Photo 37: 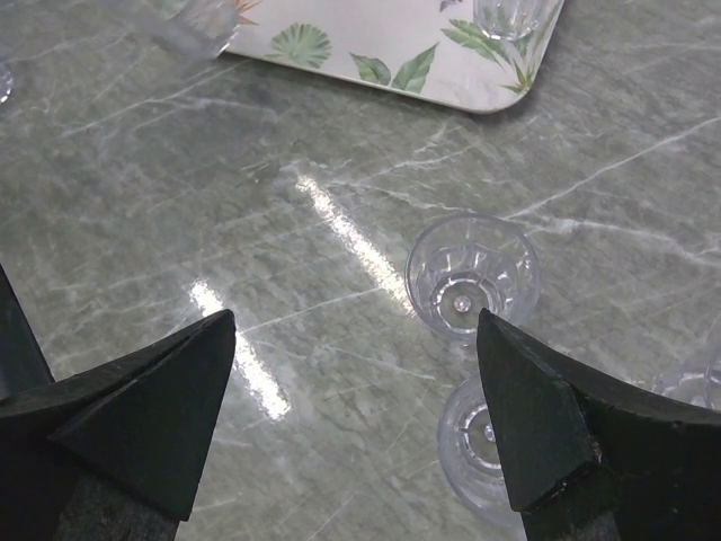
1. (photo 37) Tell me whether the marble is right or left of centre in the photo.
left
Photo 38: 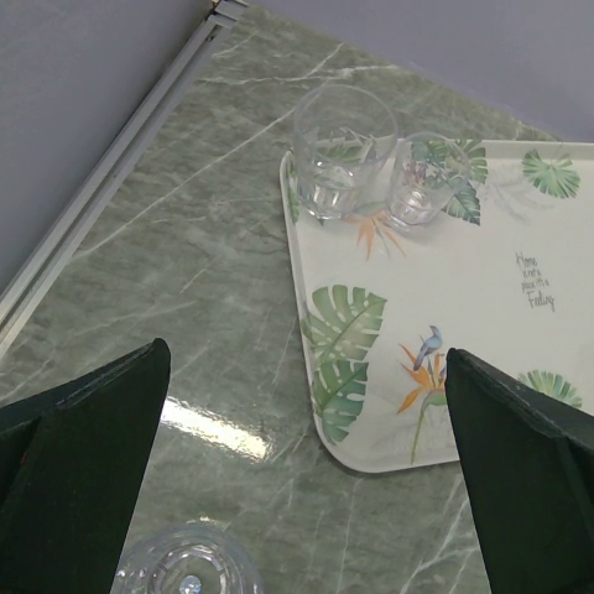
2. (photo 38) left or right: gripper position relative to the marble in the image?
right
